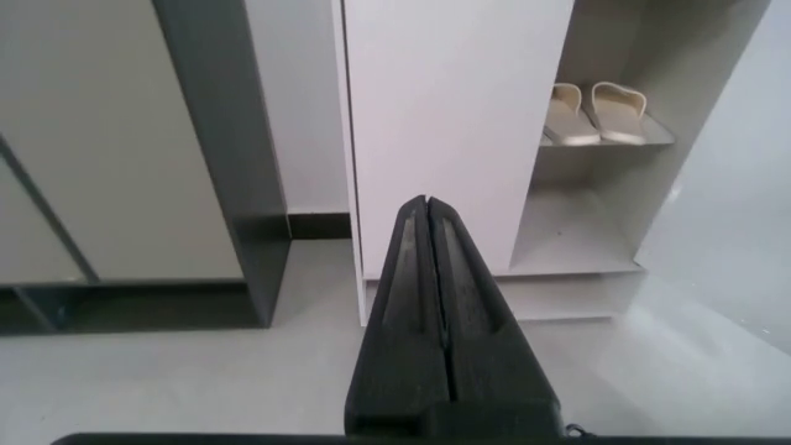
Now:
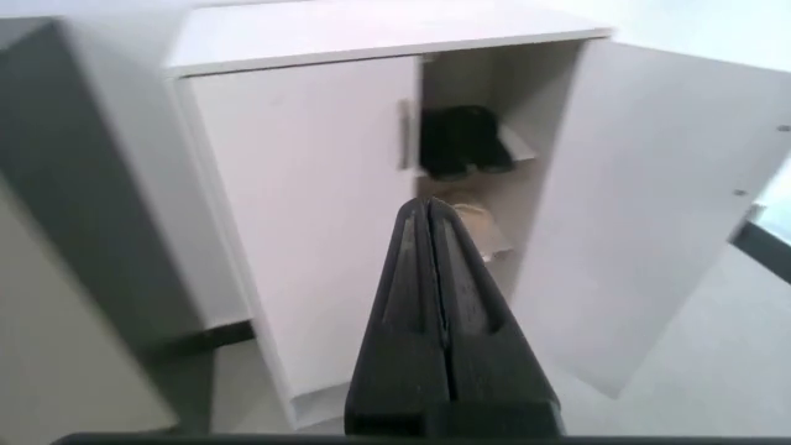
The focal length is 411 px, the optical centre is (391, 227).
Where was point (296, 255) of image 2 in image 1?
[412, 46]
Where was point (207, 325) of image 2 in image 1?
[288, 210]
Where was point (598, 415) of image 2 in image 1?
[754, 393]
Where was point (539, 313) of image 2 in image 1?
[700, 223]
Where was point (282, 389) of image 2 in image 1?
[361, 263]
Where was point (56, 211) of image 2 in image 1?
out of view
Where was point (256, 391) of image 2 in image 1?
[328, 286]
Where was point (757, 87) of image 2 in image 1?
out of view
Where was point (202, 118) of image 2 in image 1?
out of view
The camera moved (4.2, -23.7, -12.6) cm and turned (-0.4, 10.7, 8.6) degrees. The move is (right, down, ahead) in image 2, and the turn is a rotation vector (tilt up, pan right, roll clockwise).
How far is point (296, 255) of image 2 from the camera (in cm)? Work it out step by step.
In image 1: (412, 46)
Lens distortion: small
Without the rotation = (412, 46) rotated by (0.4, -10.7, -8.6) degrees = (307, 45)
Parallax in y = 45 − 255 = -210 px
Pixels from centre = 45 − 227 = -182 px
Depth = (focal length × move down − pixels from centre × move ahead) / parallax = (411 × (-23.7) − (-182) × (-12.6)) / (-210) = (-9740.7 − 2293.2) / (-210) = -12033.9 / (-210) = 57.3 cm
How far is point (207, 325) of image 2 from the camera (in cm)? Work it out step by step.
In image 1: (288, 210)
Lens distortion: small
Without the rotation = (288, 210) rotated by (0.4, -10.7, -8.6) degrees = (200, 229)
Parallax in y = 229 − 325 = -96 px
Pixels from centre = 229 − 227 = 2 px
Depth = (focal length × move down − pixels from centre × move ahead) / parallax = (411 × (-23.7) − 2 × (-12.6)) / (-96) = (-9740.7 − (-25.2)) / (-96) = -9715.5 / (-96) = 101.2 cm
